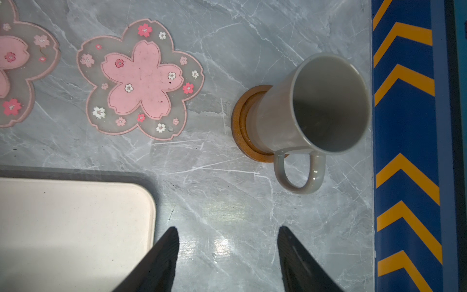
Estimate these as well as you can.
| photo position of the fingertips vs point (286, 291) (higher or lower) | Higher. |
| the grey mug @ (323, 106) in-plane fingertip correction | 11.2 cm to the right; 3.7 cm up. |
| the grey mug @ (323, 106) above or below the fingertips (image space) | Above. |
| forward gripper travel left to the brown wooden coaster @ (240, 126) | 15.7 cm. |
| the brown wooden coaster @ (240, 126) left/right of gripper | Right. |
